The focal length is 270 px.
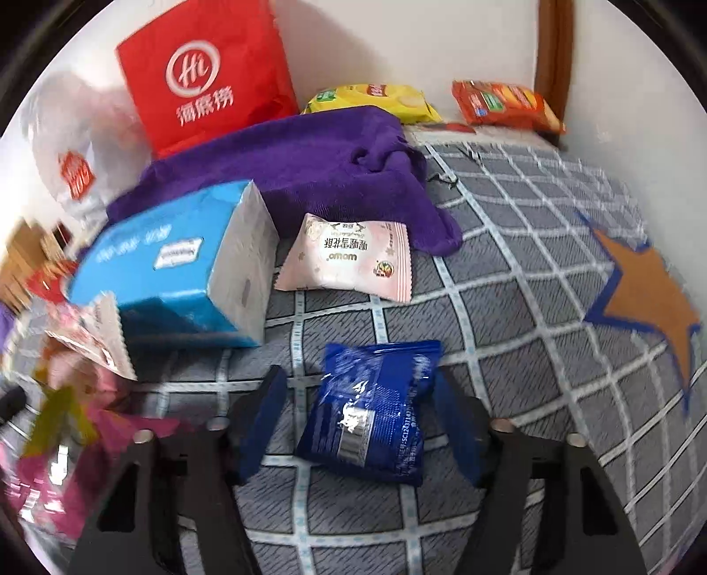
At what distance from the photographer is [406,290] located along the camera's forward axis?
0.148 m

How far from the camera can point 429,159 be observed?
0.228m

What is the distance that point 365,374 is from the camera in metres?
0.108

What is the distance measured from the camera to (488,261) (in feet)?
0.495

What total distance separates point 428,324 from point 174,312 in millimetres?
123

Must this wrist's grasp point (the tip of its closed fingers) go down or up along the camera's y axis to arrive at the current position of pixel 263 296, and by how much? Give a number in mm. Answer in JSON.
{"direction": "up", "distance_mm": 39}

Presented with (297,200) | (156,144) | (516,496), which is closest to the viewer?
(516,496)

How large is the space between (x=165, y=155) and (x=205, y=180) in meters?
0.147

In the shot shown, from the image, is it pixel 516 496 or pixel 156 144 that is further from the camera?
pixel 156 144

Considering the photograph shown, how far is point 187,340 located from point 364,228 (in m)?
0.119

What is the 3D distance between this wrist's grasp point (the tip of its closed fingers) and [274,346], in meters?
0.048

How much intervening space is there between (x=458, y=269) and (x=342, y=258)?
2.70 inches

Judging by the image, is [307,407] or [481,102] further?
[481,102]

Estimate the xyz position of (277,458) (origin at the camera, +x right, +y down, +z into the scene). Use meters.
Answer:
(-0.037, 0.071, 0.104)

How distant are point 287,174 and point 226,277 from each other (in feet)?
0.571

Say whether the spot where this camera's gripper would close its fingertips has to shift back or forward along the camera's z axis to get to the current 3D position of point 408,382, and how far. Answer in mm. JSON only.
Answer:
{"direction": "back", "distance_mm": 24}

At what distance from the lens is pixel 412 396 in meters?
0.102

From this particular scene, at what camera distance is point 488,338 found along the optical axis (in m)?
0.126

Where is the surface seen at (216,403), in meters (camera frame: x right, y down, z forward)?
(-0.074, 0.053, 0.120)

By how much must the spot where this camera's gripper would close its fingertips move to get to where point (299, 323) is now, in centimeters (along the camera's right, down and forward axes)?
(-3.3, -2.4, 1.5)

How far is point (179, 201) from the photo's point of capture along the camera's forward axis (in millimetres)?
134

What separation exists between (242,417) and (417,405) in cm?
6.5

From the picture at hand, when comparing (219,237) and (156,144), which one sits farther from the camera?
(156,144)

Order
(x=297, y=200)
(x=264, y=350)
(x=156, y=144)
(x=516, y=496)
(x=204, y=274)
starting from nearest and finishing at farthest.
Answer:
(x=516, y=496) → (x=204, y=274) → (x=264, y=350) → (x=297, y=200) → (x=156, y=144)

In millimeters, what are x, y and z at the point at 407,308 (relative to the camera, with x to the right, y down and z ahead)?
(25, 4, 143)

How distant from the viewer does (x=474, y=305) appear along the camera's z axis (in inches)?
5.37

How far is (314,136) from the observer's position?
28.0 centimetres
